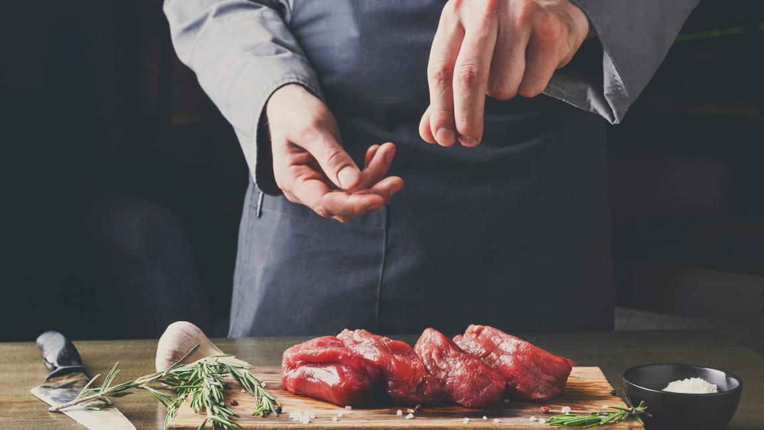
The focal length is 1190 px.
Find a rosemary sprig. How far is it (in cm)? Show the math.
Pixel: (602, 415)
Edge pixels: (548, 423), (646, 409)
Size in pixels = √((646 - 548)² + (423 - 409)²) = 99 px
Actual size ≈ 7.9 cm
Depth = focal length · actual size / size in pixels = 1190 · 7.9 / 99 = 95.0 cm
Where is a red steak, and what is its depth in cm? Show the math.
Pixel: (518, 363)
Edge pixels: (464, 334), (564, 387)
Size in pixels = √((564 - 464)² + (387 - 334)²) = 113 px
Actual size ≈ 9.5 cm
Depth = focal length · actual size / size in pixels = 1190 · 9.5 / 113 = 100.0 cm
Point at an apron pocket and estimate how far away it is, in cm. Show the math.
Pixel: (306, 270)
Edge pixels: (236, 281), (382, 259)
Size in pixels = √((382 - 236)² + (281 - 259)²) = 148 px
Actual size ≈ 17.2 cm
Depth = focal length · actual size / size in pixels = 1190 · 17.2 / 148 = 138.3 cm
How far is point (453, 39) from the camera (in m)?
0.96
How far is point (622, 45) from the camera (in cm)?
111.5
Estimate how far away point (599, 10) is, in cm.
107.4
